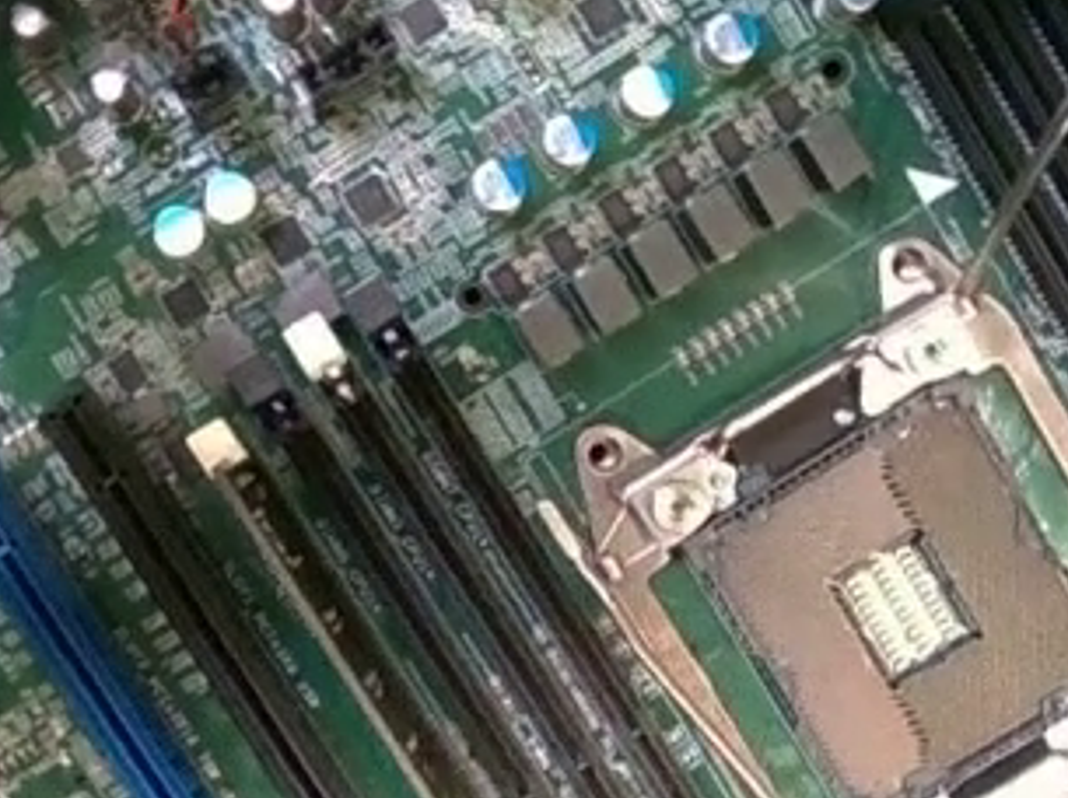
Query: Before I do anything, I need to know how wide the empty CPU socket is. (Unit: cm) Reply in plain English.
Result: For the empty CPU socket, the width is 4.9 centimetres.
